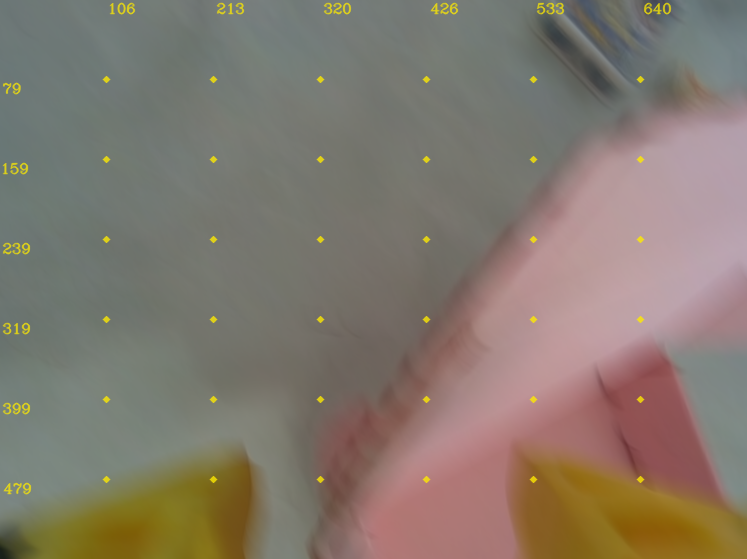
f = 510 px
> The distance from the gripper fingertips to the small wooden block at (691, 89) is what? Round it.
about 31 cm
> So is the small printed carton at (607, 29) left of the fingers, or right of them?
right
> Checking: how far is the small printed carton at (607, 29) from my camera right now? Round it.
about 27 cm
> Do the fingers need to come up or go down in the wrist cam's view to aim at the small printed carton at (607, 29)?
up
